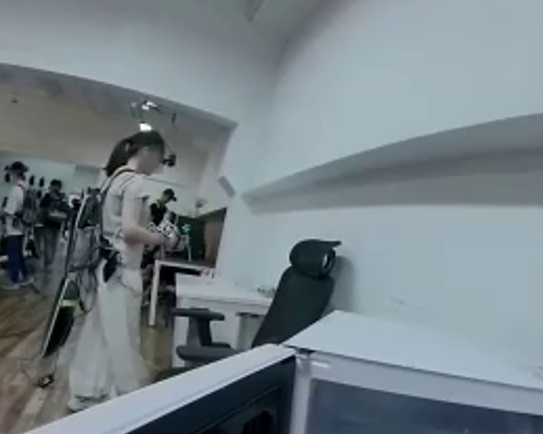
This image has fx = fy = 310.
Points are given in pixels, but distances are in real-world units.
Question: distance point (265, 414) and point (504, 235)
Answer: That's roughly 761 mm.

Question: Kindly provide the distance between point (476, 252) and point (443, 286).
Answer: Roughly 154 mm.

Question: What is the depth value of point (443, 286)?
Answer: Depth: 840 mm.

